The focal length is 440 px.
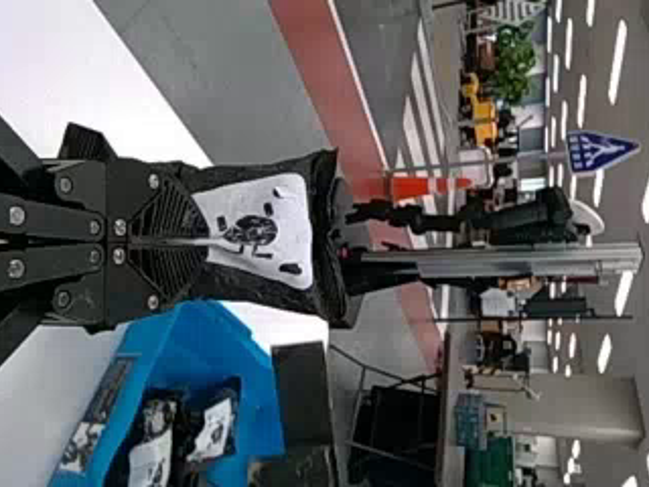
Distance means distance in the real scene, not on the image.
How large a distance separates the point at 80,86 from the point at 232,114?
1.57m

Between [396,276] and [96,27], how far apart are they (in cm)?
170.0

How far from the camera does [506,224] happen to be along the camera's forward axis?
169.8cm

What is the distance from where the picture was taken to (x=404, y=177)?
160.67 inches

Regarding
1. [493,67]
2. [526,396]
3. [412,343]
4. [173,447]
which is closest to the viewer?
[173,447]

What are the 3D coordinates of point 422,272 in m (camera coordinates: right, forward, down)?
(0.442, 1.945, 0.132)

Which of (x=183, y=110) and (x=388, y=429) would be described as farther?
(x=388, y=429)

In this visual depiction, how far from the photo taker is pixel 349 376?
2.94m

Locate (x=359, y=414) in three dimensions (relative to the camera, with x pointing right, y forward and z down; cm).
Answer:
(23.9, 289.4, 113.6)

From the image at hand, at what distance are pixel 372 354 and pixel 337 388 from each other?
783 millimetres

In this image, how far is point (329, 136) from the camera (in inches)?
113.47

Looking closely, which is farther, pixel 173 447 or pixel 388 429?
pixel 388 429

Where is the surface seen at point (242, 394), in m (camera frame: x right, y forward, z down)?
(-0.105, 0.574, 0.196)

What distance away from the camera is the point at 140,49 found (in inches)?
57.06

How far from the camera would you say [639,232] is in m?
5.19

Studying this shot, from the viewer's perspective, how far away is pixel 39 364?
1.127 ft

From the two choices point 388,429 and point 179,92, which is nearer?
point 179,92

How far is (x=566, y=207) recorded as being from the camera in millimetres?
1624

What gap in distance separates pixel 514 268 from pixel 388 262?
0.54 metres

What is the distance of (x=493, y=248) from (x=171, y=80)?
141.4 centimetres

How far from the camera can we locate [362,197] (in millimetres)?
3393

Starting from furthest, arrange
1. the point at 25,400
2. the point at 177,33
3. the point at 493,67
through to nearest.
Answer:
the point at 493,67 → the point at 177,33 → the point at 25,400

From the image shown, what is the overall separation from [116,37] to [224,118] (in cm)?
146.3
